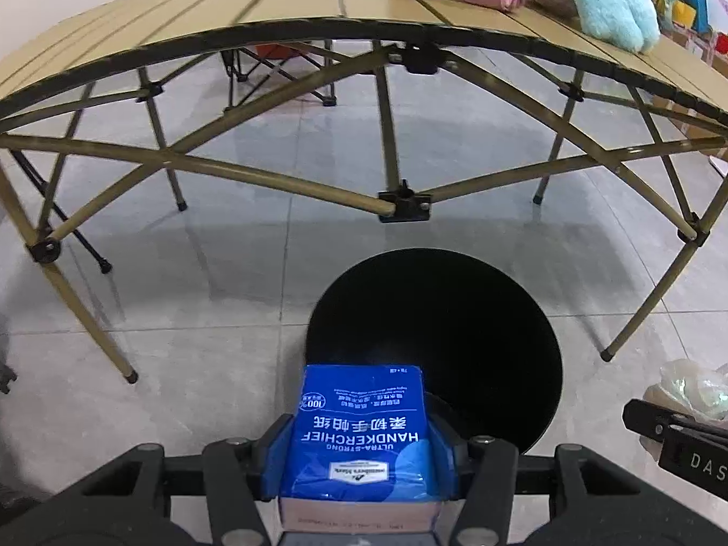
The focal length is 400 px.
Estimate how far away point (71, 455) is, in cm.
49.3
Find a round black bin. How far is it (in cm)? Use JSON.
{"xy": [449, 331], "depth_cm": 43.5}
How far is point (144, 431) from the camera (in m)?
0.53
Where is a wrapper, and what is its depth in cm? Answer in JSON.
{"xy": [692, 389], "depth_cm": 16.0}
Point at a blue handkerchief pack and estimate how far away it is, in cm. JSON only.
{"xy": [360, 430], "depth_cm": 13.4}
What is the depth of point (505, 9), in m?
0.21
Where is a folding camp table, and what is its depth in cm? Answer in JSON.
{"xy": [201, 29], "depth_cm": 16.4}
